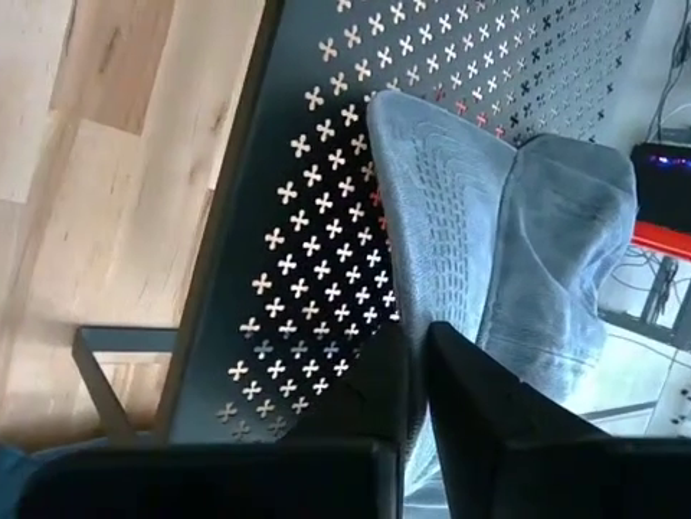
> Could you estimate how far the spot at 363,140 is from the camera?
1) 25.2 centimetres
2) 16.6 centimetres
2
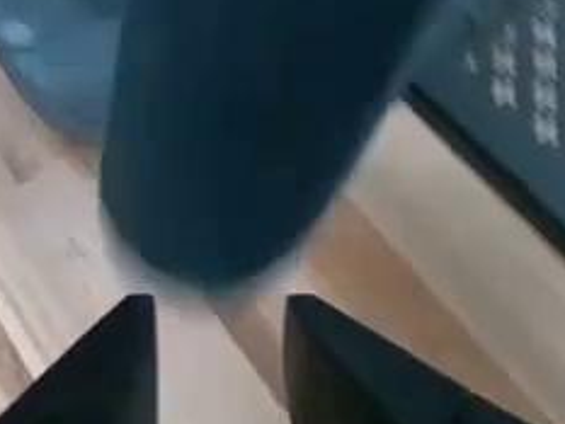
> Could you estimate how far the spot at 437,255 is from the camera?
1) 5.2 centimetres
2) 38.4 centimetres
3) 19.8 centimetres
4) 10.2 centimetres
2
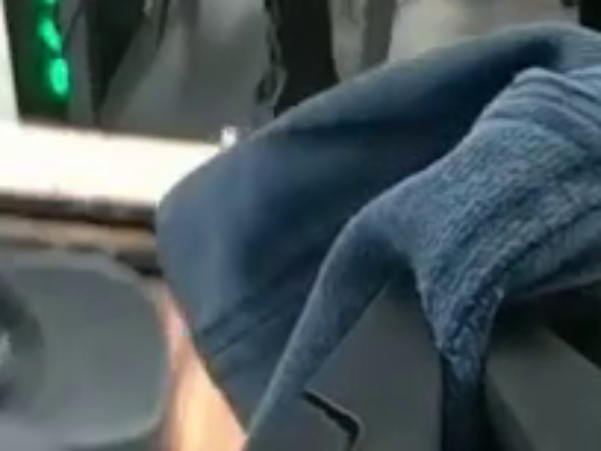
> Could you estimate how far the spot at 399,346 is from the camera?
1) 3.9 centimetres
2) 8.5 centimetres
2
